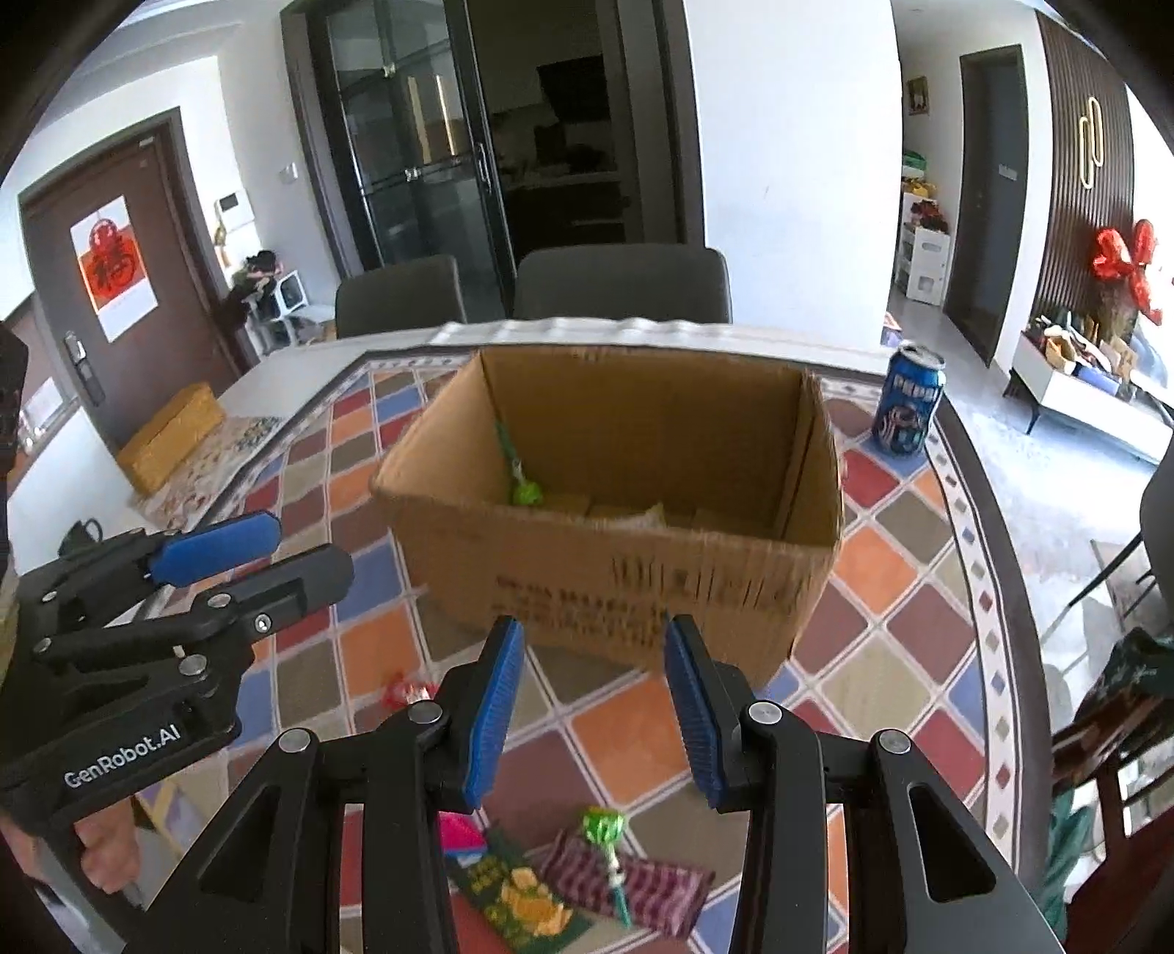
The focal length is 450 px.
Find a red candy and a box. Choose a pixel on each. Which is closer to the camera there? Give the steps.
Red candy: at (408, 690), depth: about 27.7 cm
Box: at (624, 528), depth: about 17.8 cm
Compare the depths: 17.8 < 27.7
Closer: box
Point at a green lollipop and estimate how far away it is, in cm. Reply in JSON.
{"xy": [526, 493], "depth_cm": 37.5}
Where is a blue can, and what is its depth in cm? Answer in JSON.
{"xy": [908, 399], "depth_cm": 34.9}
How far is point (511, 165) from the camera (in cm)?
282.1
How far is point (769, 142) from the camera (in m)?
0.88
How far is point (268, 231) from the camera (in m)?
1.48
